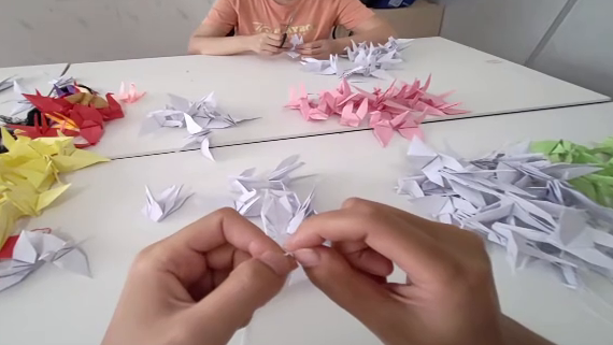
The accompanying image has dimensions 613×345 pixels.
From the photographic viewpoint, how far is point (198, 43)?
1.015 meters

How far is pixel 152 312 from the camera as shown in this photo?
0.464 ft

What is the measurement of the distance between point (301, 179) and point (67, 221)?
338mm

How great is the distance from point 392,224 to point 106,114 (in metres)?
0.646

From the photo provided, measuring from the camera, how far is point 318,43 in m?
0.952

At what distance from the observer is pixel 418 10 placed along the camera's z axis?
195.2 cm

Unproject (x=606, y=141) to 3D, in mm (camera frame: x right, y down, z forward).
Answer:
(515, -76, 673)

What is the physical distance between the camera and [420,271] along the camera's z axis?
0.468 ft

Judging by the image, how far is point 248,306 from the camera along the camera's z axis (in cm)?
13.9

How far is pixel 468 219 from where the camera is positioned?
1.444ft

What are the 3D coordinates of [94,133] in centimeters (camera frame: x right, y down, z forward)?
(-39.4, -9.4, 57.6)

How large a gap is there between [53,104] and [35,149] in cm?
13.8

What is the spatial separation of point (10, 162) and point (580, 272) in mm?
744

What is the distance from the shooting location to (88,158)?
0.528 metres

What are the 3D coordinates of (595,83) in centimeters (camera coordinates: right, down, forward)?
(118.3, -50.2, 155.9)

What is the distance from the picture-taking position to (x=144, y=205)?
45.3cm
